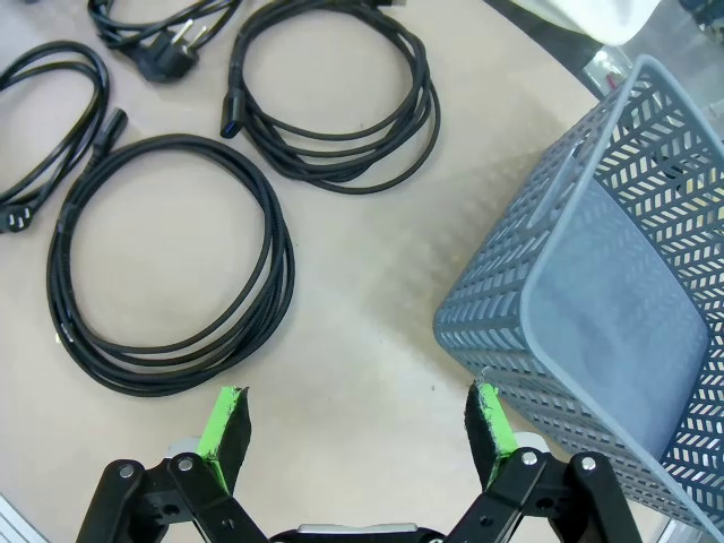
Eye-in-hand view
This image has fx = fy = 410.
Depth comparison of the point at x=258, y=32 and the point at x=55, y=253: the farther is the point at x=258, y=32.
The depth of the point at x=364, y=287 is 262 millimetres.
The camera sees the point at x=439, y=268 at a depth of 273 millimetres.
Measured from the camera, the farther of the point at x=473, y=413 and the point at x=580, y=256 is the point at x=580, y=256.
Relative to the camera, the point at x=404, y=362 sits at a depth of 261 millimetres.
Measured in 3D, the distance from the point at x=439, y=268 to the point at x=258, y=32 is 223 millimetres.
